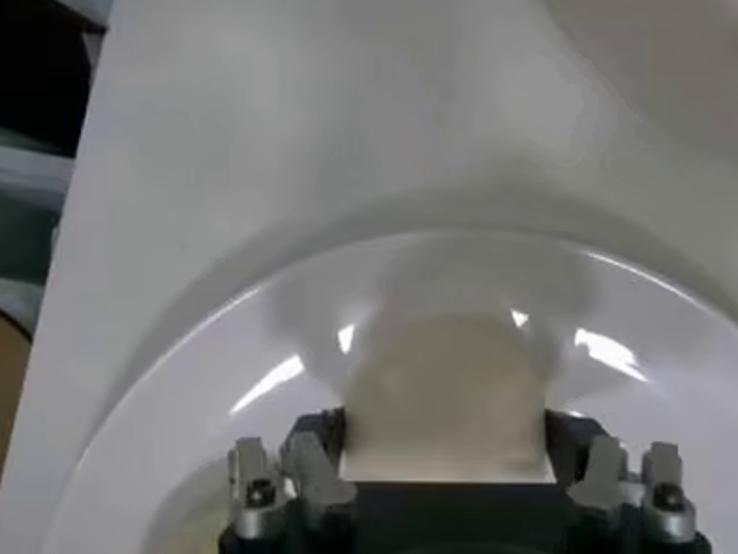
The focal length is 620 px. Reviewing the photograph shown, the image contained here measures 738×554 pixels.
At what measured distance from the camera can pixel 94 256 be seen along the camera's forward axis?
26.7 centimetres

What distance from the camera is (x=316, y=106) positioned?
0.866 feet

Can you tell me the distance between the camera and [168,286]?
26.3 cm

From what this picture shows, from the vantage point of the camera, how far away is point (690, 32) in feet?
0.82

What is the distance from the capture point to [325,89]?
26.4cm

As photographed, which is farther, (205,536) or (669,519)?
(205,536)

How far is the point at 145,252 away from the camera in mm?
265

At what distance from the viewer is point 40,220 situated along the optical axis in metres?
0.83

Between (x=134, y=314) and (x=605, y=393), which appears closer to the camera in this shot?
(x=605, y=393)

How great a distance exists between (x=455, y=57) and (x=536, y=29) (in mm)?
37

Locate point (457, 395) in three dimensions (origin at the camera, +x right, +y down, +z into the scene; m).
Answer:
(0.033, 0.043, 0.224)

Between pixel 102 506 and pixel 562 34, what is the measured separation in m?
0.26

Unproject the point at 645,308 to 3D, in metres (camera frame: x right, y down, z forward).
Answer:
(0.102, 0.012, 0.220)

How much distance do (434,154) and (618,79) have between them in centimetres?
8.4

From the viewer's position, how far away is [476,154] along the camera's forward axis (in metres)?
0.26

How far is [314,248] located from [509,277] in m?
0.08

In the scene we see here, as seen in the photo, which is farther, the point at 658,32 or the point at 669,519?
the point at 658,32
